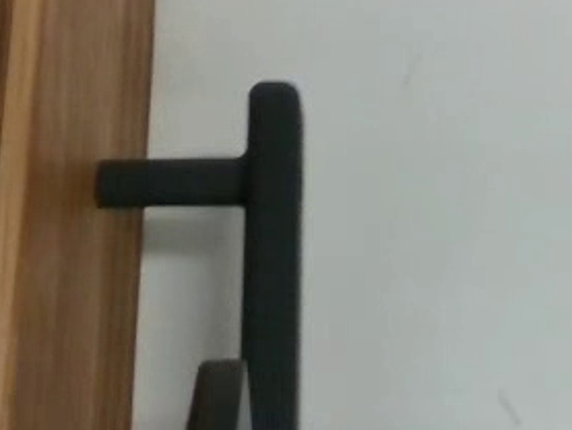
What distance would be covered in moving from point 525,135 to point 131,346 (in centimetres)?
13.8

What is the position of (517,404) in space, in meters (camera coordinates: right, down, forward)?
(0.067, 0.055, 0.360)

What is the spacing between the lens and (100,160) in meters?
0.344

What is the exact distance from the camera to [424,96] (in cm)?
39.9

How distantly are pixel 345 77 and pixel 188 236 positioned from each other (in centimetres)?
7.3

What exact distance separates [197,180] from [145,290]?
0.064m

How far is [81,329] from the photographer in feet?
1.050

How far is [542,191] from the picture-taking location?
0.383 m

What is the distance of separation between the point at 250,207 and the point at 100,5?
0.077 metres

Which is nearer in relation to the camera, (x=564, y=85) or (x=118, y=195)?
(x=118, y=195)

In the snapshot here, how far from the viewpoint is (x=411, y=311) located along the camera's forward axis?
1.228 ft

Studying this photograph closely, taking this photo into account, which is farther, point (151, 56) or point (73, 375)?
point (151, 56)

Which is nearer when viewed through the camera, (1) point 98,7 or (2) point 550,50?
(1) point 98,7

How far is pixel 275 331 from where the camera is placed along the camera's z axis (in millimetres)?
315

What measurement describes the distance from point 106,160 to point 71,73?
0.098 ft

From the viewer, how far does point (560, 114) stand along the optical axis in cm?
39.0

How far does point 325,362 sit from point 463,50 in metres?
0.112

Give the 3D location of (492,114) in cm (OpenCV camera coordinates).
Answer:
(6.5, -3.2, 39.3)

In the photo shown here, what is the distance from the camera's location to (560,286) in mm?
371

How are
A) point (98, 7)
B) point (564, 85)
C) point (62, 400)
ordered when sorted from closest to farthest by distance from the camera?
point (62, 400)
point (98, 7)
point (564, 85)

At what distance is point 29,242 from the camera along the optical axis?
28.6cm

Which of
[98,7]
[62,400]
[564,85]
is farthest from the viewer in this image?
[564,85]

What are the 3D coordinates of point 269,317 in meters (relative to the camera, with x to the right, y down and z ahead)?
(-0.004, 0.026, 0.316)
